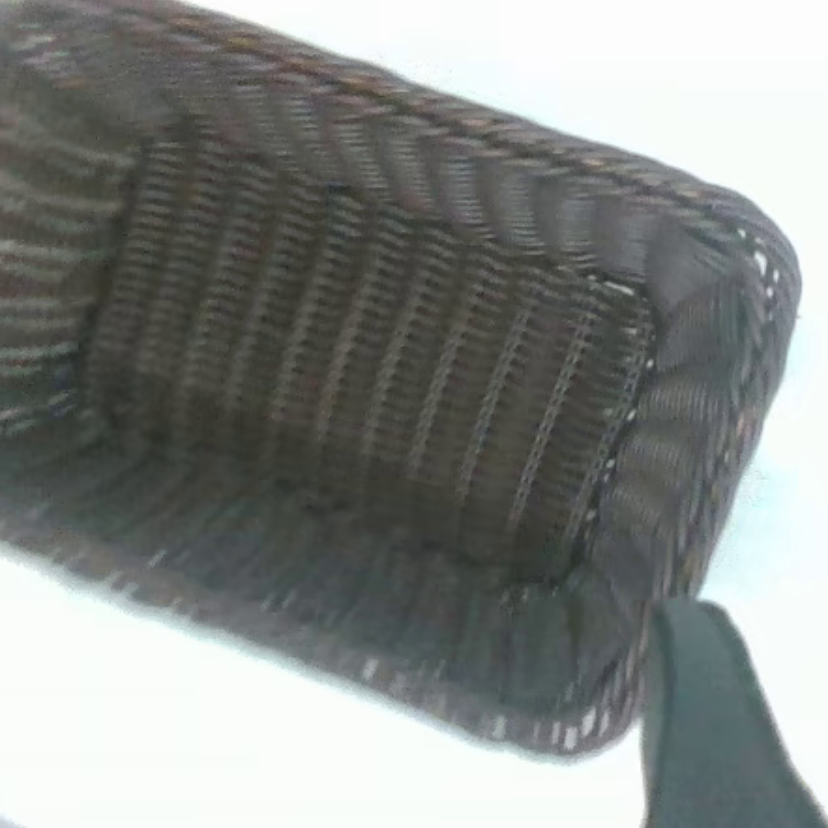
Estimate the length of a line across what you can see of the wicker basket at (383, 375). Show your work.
Actual span ~ 18.8 cm
Edge pixels: (220, 626), (415, 87)
Span in the image = sqrt((415 - 220)**2 + (626 - 87)**2) = 573 px
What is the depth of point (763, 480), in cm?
45.3
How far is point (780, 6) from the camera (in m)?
0.451
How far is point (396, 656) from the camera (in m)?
0.388
